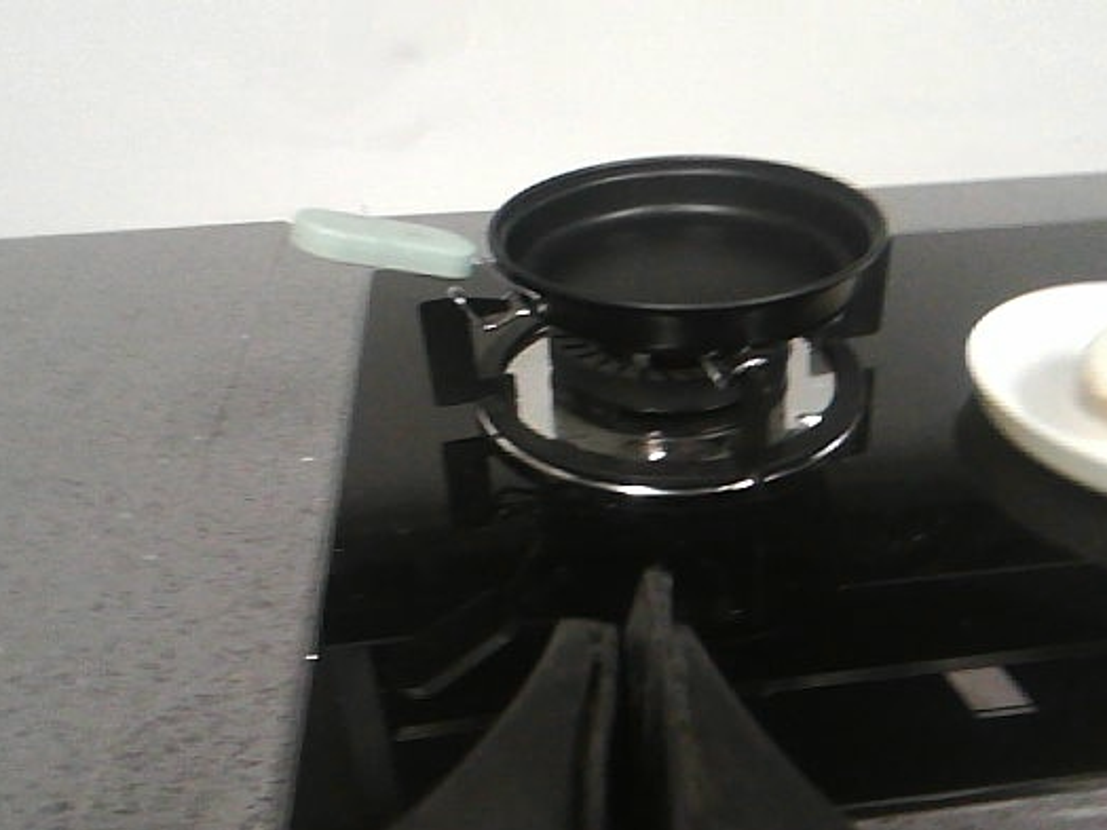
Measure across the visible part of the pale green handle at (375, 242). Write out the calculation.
Actual size ≈ 6.7 cm
Endpoints: (289, 229), (481, 259)
Size in pixels = √((481 - 289)² + (259 - 229)²) = 194 px
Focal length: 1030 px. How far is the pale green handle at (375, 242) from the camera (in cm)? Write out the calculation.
Depth = focal length × actual size / size in pixels = 1030 × 6.7 / 194 = 35.6 cm
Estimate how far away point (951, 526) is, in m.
0.397
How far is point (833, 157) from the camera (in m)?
0.724
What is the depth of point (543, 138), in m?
0.689
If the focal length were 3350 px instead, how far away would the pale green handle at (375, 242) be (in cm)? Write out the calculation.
Depth = focal length × actual size / size in pixels = 3350 × 6.7 / 194 = 115.7 cm
